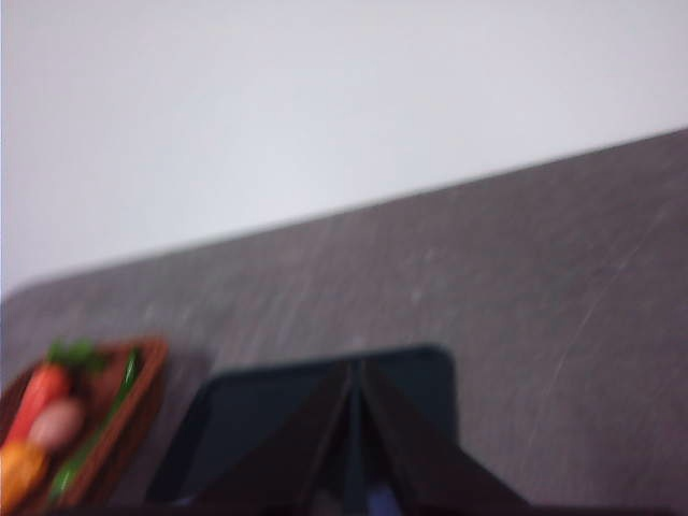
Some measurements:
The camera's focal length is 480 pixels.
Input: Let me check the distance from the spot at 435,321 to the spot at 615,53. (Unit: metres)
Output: Approximately 0.450 meters.
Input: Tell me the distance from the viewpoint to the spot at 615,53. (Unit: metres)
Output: Approximately 0.647 meters.
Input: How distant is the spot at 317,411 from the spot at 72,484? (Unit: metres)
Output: Approximately 0.395 meters.
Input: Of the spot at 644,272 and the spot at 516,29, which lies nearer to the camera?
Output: The spot at 644,272.
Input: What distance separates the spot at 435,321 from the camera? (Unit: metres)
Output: Approximately 0.510 meters.
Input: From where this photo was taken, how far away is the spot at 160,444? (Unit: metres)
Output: Approximately 0.479 meters.
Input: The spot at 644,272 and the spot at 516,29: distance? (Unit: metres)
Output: Approximately 0.369 meters.
